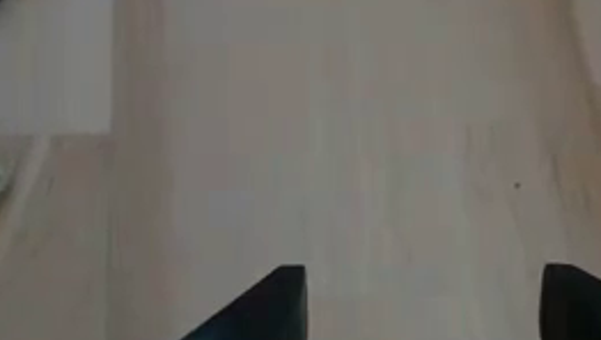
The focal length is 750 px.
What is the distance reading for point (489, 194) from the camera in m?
0.201

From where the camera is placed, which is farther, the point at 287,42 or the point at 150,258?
the point at 287,42

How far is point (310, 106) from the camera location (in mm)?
205

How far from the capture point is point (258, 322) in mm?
86

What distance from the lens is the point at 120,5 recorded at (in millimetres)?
209

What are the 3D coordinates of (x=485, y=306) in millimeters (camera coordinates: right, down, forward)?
(48, 35, 190)

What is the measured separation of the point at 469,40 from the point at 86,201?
0.117 meters

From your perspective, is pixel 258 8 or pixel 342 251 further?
pixel 258 8

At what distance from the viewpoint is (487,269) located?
193 millimetres

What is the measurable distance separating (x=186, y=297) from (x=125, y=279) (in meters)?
0.015

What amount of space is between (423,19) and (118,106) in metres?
0.091

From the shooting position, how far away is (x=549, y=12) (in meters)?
0.227

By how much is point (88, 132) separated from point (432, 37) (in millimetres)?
100

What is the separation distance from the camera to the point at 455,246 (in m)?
0.195

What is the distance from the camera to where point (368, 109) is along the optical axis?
0.679 ft

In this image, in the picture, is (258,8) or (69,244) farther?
(258,8)

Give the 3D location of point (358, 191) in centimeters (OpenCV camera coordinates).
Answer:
(1.6, 0.6, 19.7)

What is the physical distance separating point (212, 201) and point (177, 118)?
2.5cm

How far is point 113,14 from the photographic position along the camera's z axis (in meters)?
0.208

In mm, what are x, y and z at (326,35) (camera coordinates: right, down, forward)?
(8, -38, 214)

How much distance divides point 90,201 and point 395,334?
8.2cm
